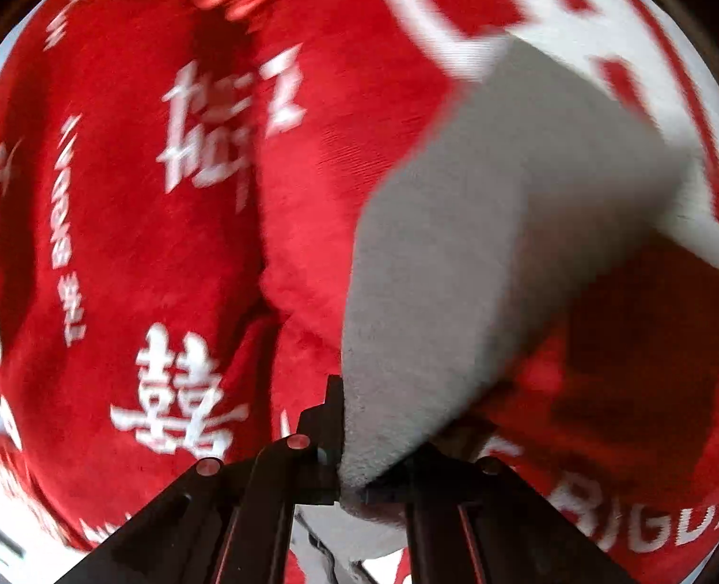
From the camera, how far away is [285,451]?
71mm

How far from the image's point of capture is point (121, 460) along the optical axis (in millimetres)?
254

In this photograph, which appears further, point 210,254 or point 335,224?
point 210,254

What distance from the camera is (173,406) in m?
0.275

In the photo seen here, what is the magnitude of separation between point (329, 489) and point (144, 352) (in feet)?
1.047

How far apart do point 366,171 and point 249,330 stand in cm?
24.1

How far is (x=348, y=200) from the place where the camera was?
15.1 centimetres

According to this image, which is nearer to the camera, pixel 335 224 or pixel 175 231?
pixel 335 224

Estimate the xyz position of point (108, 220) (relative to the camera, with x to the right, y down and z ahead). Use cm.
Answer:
(-26.3, -8.1, 21.7)

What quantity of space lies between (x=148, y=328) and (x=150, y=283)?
54 millimetres

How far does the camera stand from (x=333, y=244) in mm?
175

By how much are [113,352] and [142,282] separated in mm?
110

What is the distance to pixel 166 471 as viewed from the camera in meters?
0.279

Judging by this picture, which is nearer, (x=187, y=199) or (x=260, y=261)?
(x=187, y=199)

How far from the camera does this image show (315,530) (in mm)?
251

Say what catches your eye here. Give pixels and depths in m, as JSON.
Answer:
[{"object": "red blanket", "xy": [163, 224], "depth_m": 0.242}]

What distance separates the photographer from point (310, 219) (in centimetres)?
19.1

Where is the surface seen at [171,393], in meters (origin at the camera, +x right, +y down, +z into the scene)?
(-0.220, 0.117, 0.276)
